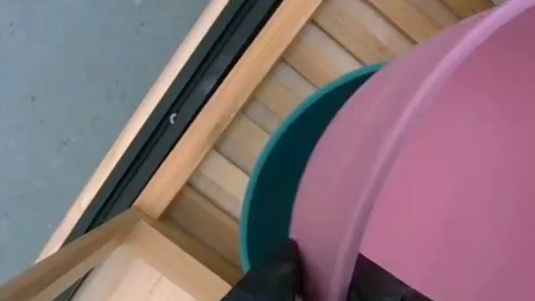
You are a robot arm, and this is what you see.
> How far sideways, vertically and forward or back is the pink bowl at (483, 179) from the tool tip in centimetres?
right 6.9, up 0.7, forward 4.9
